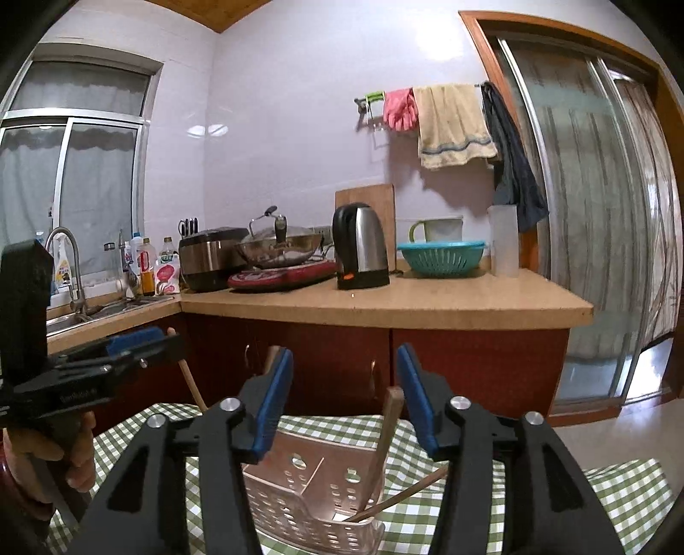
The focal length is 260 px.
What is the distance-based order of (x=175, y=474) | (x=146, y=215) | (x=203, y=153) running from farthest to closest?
(x=203, y=153), (x=146, y=215), (x=175, y=474)

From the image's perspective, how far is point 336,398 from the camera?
59.1cm

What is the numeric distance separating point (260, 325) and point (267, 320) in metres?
0.03

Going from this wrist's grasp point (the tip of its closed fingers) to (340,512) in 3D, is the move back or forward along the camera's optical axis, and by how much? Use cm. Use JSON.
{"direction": "forward", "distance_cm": 7.7}

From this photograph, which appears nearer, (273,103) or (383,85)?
(383,85)

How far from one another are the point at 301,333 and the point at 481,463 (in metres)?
0.56

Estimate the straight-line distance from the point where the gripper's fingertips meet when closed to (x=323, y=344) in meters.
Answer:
0.46

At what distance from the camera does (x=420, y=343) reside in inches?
19.05

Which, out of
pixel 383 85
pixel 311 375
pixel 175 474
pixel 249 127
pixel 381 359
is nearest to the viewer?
pixel 175 474

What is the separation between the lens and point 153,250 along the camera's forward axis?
3.282ft

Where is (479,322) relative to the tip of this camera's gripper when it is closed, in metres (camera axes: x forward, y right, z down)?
(0.284, 0.236, 0.024)

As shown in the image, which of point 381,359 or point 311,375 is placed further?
point 311,375

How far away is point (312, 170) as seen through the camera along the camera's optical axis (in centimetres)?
112.0

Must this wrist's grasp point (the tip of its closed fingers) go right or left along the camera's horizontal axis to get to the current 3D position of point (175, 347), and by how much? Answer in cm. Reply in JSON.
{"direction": "left", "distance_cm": 11.4}

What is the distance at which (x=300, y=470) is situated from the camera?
0.23 m

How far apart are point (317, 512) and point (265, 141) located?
58.18 inches

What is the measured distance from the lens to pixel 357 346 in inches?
21.30

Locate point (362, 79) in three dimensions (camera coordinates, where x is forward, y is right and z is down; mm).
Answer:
(931, 86, -972)

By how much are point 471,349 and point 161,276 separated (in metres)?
1.19

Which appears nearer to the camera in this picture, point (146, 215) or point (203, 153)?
point (146, 215)

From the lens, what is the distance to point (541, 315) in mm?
362

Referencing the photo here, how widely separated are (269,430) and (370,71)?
1350 mm

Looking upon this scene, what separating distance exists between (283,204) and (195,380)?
34.94 inches

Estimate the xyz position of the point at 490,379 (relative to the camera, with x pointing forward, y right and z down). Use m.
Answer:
(0.438, 0.290, 0.181)

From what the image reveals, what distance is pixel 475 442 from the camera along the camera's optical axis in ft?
0.20

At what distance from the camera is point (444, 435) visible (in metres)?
0.07

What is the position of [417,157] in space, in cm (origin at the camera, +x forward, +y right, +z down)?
(93.0, 29.2, -52.2)
